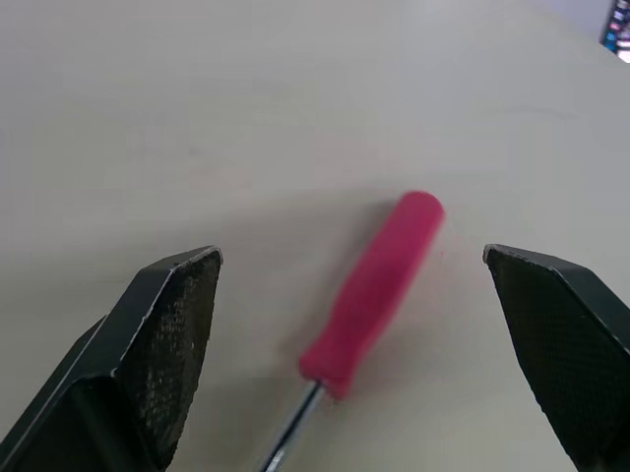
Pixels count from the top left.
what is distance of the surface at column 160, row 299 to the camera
6.6 cm
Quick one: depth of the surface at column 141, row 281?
6.9 cm
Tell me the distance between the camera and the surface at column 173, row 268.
7.3 cm
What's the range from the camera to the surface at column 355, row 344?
11.5 cm
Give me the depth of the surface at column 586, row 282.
6.9 cm
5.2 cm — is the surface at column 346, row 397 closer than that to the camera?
No
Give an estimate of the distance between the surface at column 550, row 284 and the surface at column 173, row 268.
7.2 cm
